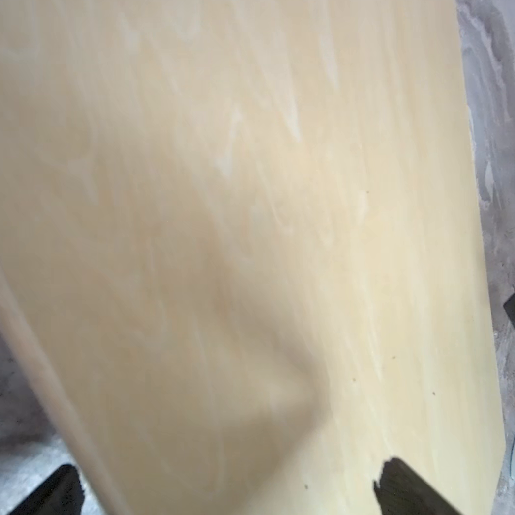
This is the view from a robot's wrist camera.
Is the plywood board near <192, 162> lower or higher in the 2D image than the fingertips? Higher.
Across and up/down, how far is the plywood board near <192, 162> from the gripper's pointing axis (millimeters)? Left: 10 millimeters and up: 77 millimeters.
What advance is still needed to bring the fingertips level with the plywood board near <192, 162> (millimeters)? About 24 millimeters.
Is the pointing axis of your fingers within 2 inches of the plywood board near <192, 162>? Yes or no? No.
